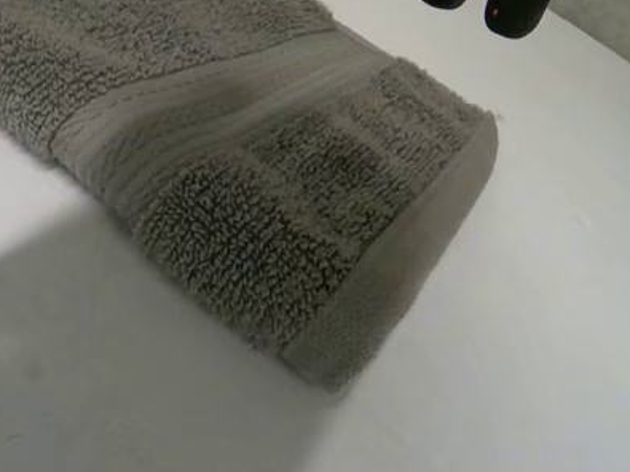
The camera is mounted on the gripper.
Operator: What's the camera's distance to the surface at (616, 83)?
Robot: 518 millimetres
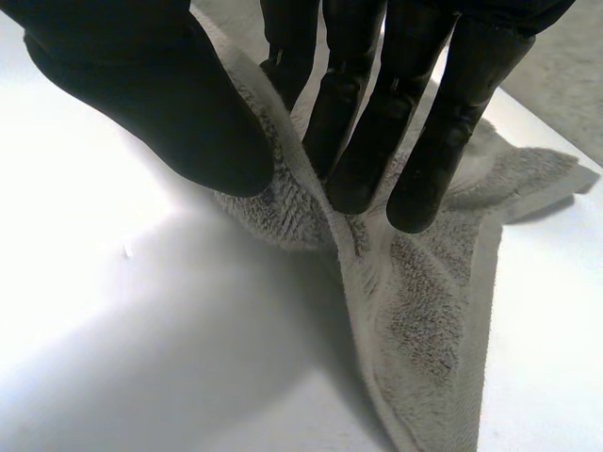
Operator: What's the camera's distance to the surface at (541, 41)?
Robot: 531 millimetres
